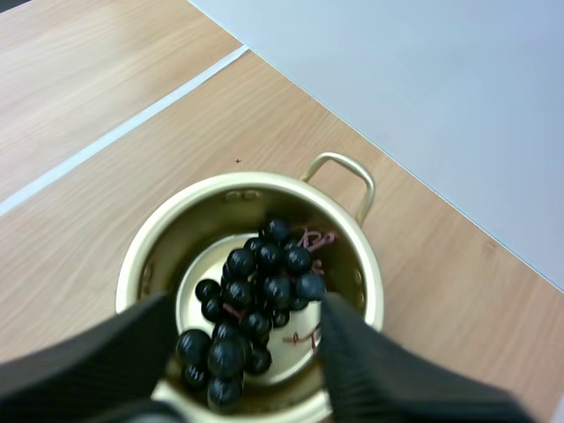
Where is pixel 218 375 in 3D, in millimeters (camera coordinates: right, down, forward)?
(-38, 92, 195)

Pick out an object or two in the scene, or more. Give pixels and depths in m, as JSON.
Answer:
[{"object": "grapes", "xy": [269, 264], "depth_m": 0.227}, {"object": "pot", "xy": [211, 189], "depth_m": 0.242}]

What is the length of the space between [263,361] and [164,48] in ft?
1.179

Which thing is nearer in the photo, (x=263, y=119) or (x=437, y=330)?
(x=437, y=330)

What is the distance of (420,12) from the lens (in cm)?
46.7

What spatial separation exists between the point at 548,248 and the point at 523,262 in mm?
32

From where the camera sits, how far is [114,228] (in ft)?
0.982

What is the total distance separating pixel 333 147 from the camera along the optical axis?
1.172 feet

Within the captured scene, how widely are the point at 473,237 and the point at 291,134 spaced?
207mm

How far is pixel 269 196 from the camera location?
0.250 meters

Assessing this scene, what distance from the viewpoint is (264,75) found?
389 millimetres

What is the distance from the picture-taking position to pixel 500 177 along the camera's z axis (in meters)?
0.361

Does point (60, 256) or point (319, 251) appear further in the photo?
point (60, 256)

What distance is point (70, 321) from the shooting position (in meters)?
0.265

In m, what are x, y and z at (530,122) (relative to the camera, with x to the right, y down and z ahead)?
(0.290, -0.108, 0.401)

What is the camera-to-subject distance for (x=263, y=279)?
22.8cm

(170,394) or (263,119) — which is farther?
(263,119)

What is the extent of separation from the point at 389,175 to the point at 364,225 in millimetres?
64
